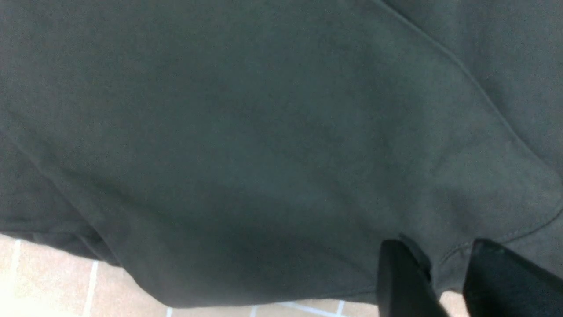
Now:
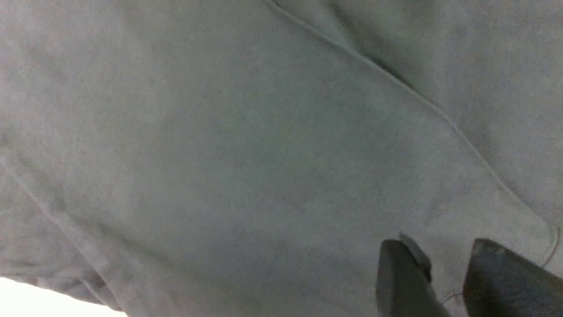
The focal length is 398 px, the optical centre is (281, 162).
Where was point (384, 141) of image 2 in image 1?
[390, 89]
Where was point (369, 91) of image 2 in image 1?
[376, 34]
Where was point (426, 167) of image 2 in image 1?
[435, 116]
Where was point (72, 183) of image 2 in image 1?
[63, 136]
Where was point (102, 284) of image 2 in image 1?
[98, 239]
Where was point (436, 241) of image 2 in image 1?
[443, 193]
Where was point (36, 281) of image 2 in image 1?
[31, 237]
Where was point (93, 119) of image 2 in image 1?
[81, 67]
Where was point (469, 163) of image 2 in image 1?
[481, 111]
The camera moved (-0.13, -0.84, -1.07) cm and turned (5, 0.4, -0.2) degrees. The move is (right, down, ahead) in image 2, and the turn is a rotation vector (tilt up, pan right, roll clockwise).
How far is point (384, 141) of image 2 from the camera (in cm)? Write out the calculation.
Match in image 1: (390, 89)
Lens distortion: small
Without the rotation = (390, 89) rotated by (-5, -0.4, 0.2) degrees = (386, 125)
Disparity in y = 125 - 141 = -16 px
Pixels from centre = 125 - 162 = -37 px
Depth = (focal length * move down - pixels from centre * move ahead) / disparity = (398 * (-0.84) - (-37) * (-1.07)) / (-16) = (-334.32 - 39.59) / (-16) = -373.91 / (-16) = 23.4 cm
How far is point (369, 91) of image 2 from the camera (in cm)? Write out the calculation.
Match in image 1: (376, 34)
Lens distortion: small
Without the rotation = (376, 34) rotated by (-5, -0.4, 0.2) degrees = (371, 72)
Disparity in y = 72 - 91 = -19 px
Pixels from centre = 72 - 162 = -90 px
Depth = (focal length * move down - pixels from centre * move ahead) / disparity = (398 * (-0.84) - (-90) * (-1.07)) / (-19) = (-334.32 - 96.3) / (-19) = -430.62 / (-19) = 22.7 cm
